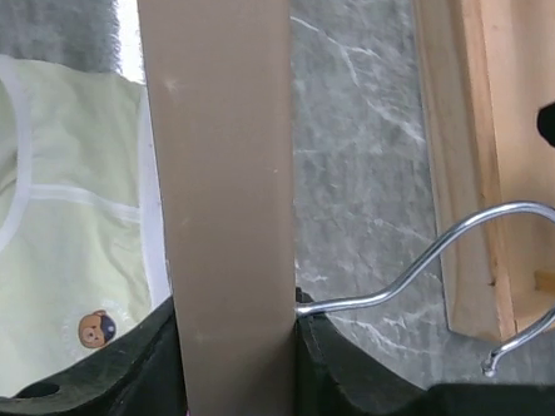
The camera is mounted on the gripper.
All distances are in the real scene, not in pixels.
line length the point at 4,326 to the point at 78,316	0.04 m.
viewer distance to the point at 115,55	0.30 m.
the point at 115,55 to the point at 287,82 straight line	0.23 m.
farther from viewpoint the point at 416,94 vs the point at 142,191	The point at 416,94.
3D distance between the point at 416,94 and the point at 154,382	0.34 m.
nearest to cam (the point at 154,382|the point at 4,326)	The point at 154,382.
